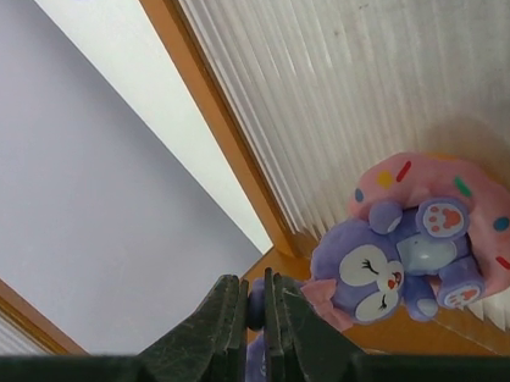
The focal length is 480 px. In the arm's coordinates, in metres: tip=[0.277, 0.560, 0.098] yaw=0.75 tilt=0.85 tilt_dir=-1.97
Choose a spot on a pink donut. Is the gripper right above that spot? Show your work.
Pink donut: at (410, 177)
Where the gripper would land: (407, 110)
Error right in the image ≈ 0.016 m
Error up in the image ≈ -0.003 m
Image right, in the arm's axes = (cos(yaw), sin(yaw)) = (cos(0.75), sin(0.75)) = (0.732, 0.682)
Image up, in the arm's axes = (-sin(yaw), cos(yaw)) = (-0.682, 0.732)
Move = error right * image right + error up * image up = 0.016 * (0.732, 0.682) + (-0.003) * (-0.682, 0.732) = (0.014, 0.009) m
New position = tip + move = (0.277, 0.560) + (0.014, 0.009) = (0.291, 0.569) m
Distance to move = sqrt(0.014^2 + 0.009^2) = 0.017 m
Lined up (within 0.02 m)? 0.017 < 0.02, so yes
